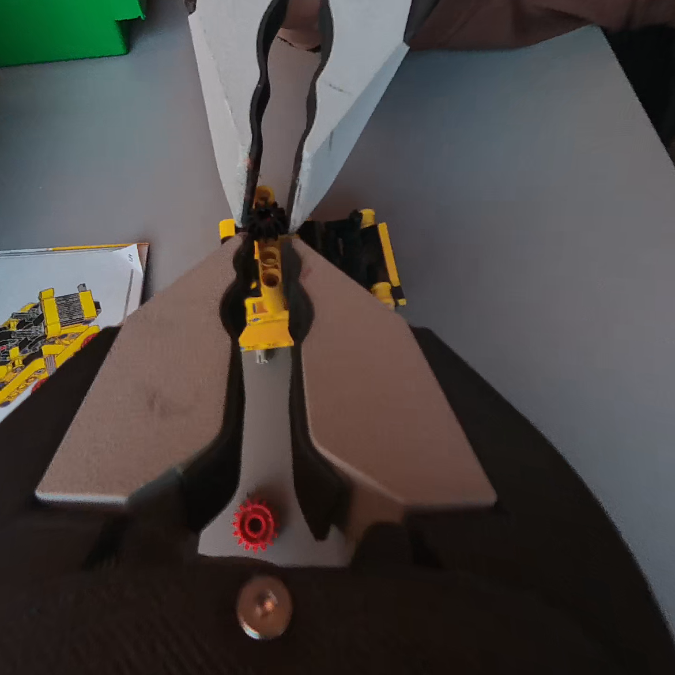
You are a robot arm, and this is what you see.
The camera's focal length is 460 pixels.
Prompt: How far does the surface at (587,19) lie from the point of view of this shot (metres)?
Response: 0.265 metres.

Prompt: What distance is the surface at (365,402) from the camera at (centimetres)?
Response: 8.2 centimetres.

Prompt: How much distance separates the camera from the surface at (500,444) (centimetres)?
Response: 7.9 centimetres.

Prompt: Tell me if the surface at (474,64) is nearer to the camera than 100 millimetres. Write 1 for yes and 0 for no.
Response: 0

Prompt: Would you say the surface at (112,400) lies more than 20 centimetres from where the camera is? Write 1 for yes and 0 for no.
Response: 0

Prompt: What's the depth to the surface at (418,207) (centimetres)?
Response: 23.2 centimetres.

